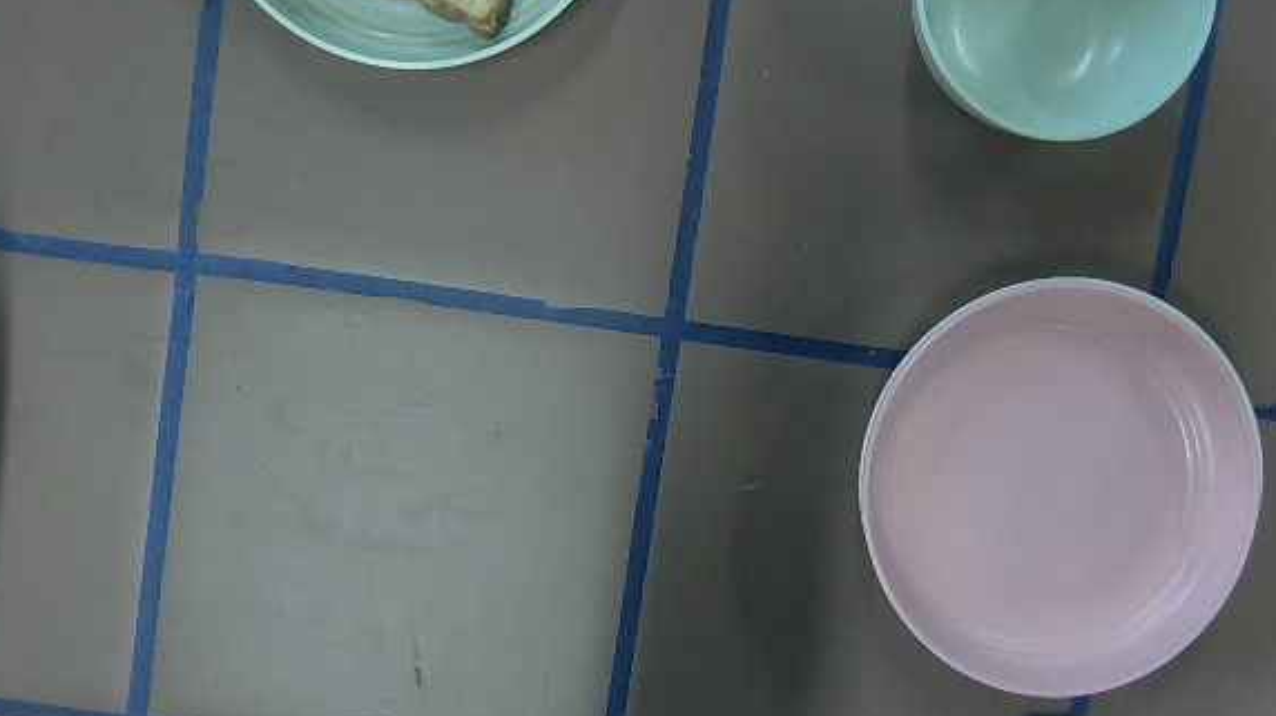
The pink plate seen at x=1060, y=469 is roughly 8 in across.
The depth of the cream-white plate seen at x=384, y=32 is 20 in.
The pink plate seen at x=1060, y=469 appears at a camera distance of 21 in.
